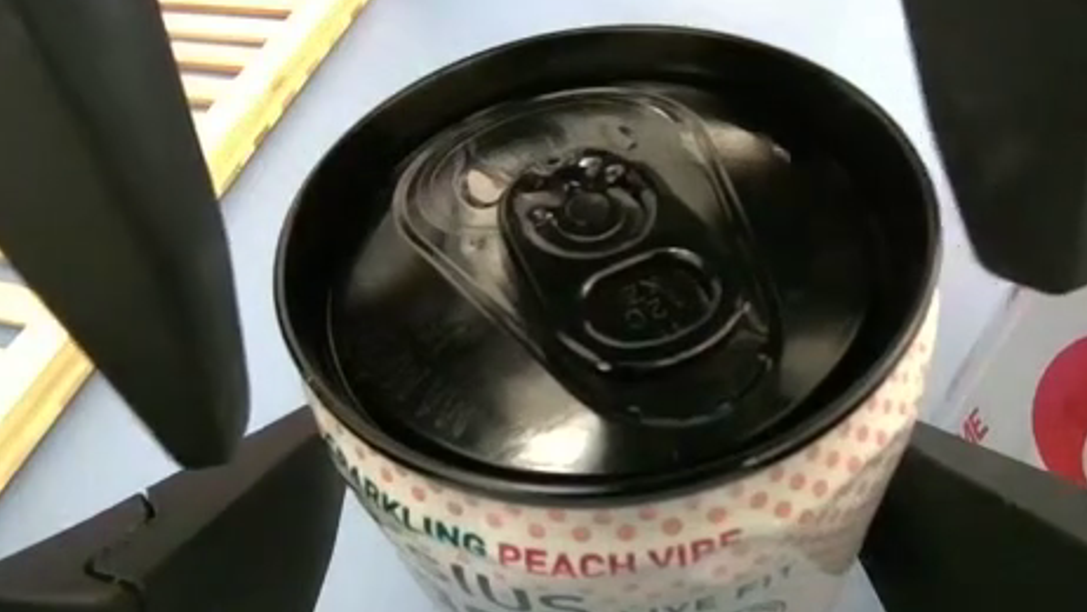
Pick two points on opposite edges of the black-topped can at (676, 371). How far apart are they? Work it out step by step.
Physical size ≈ 5.7 cm
Edge pixels: (304, 371), (921, 371)
Size in pixels = 921 - 304 = 617 px
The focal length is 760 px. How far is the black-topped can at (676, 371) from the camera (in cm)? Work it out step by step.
Distance from the camera = focal length × physical size / size in pixels = 760 × 5.7 / 617 = 7.0 cm
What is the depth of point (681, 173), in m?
0.083
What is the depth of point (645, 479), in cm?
6.3
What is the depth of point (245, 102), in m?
0.313
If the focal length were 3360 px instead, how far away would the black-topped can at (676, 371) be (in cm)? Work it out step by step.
Distance from the camera = focal length × physical size / size in pixels = 3360 × 5.7 / 617 = 31.0 cm
